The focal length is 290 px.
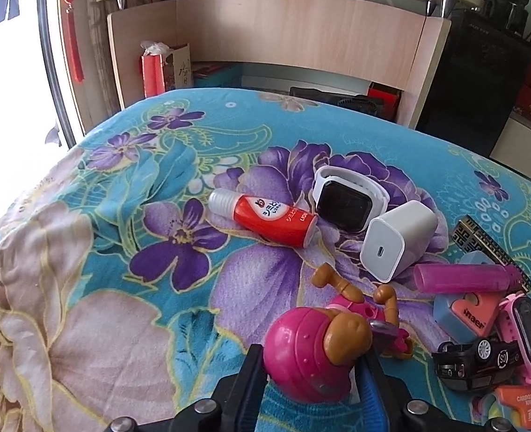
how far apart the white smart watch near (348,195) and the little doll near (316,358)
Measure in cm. approx. 12.5 centimetres
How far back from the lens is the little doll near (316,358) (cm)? approx. 8.8 centimetres
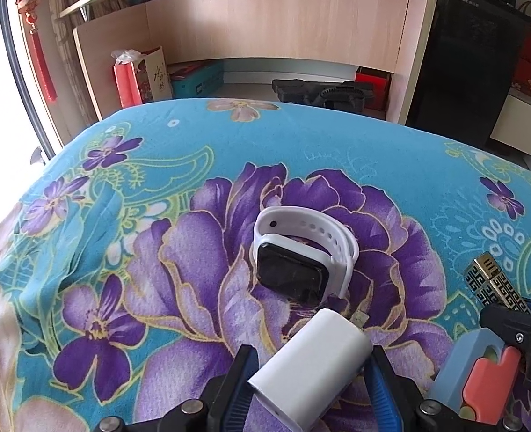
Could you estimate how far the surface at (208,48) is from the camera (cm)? approx. 123.8 centimetres
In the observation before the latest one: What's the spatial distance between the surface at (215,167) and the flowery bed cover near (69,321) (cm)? approx. 16.5 centimetres
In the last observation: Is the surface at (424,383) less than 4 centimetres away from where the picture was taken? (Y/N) N
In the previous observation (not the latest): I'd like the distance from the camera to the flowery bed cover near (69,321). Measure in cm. approx. 14.0 centimetres
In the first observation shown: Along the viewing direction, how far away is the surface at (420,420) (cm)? approx. 5.3 centimetres
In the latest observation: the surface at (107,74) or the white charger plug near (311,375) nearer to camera the white charger plug near (311,375)
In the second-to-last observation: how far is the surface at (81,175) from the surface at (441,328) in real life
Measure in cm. approx. 32.4 centimetres
